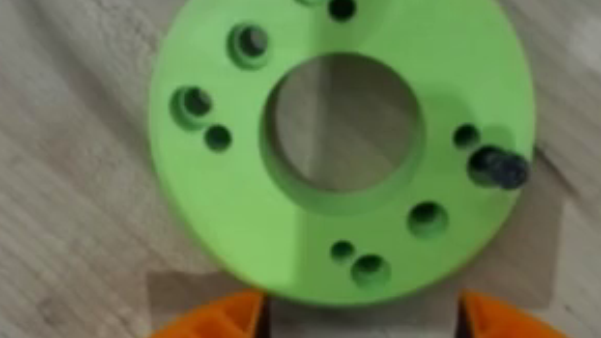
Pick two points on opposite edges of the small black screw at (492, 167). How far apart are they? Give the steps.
Physical size ≈ 1.4 cm
Edges: (471, 160), (528, 179)
Size in pixels = √((528 − 471)² + (179 − 160)²) = 60 px
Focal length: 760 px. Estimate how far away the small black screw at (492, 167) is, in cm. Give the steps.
Distance = focal length × physical size ÷ size in pixels = 760 × 1.4 ÷ 60 = 17.7 cm
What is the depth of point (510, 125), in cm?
17.2
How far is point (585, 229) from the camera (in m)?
0.20
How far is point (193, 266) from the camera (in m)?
0.21
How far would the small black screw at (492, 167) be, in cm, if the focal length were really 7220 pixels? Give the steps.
Distance = focal length × physical size ÷ size in pixels = 7220 × 1.4 ÷ 60 = 168.5 cm
